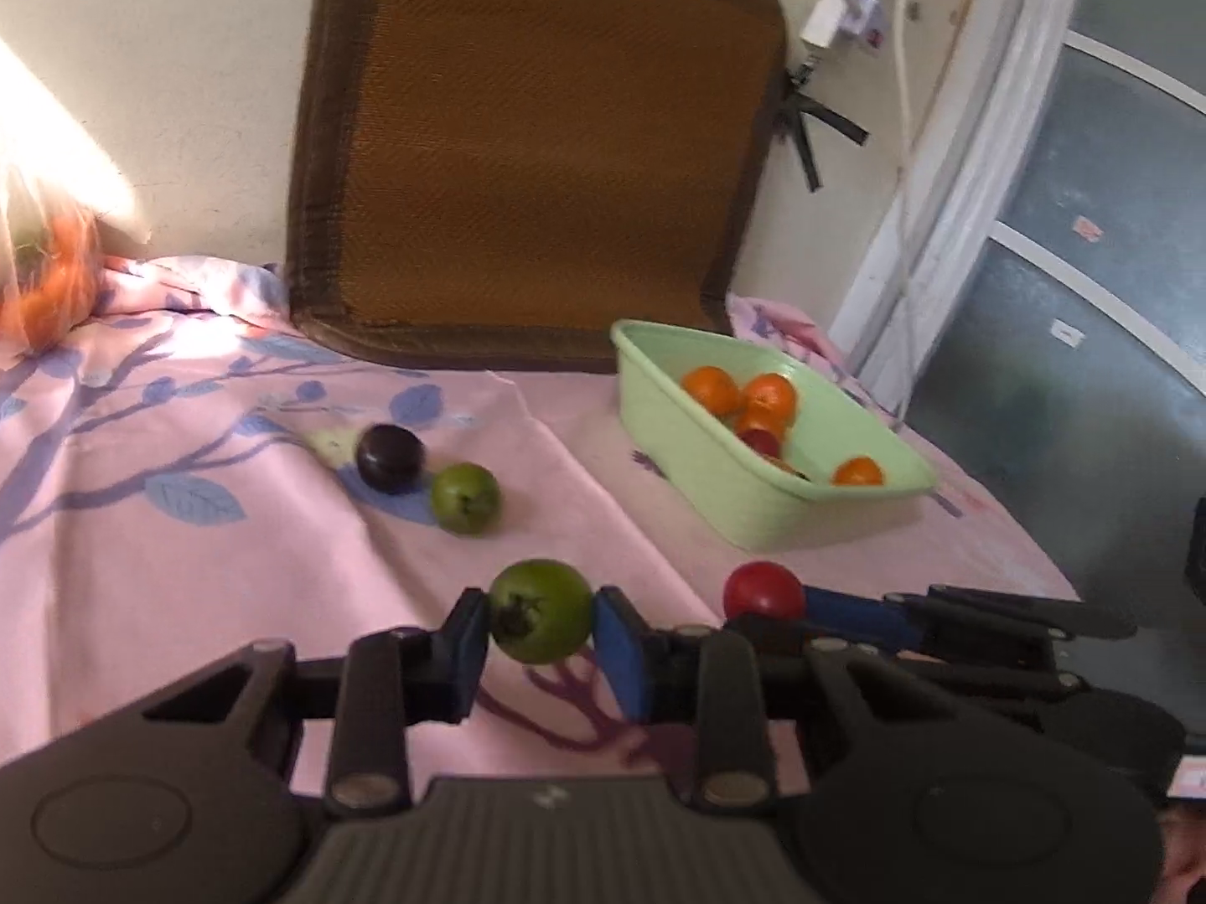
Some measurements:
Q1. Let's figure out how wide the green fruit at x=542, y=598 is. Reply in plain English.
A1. A grasp on the green fruit at x=542, y=598 requires a jaw opening of about 2.4 cm.

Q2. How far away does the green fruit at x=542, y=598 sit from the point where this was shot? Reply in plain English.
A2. In this image, the depth of the green fruit at x=542, y=598 is roughly 14.5 cm.

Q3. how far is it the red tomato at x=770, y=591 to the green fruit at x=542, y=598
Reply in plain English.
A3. As the crow flies, the red tomato at x=770, y=591 to the green fruit at x=542, y=598 is 8.0 cm.

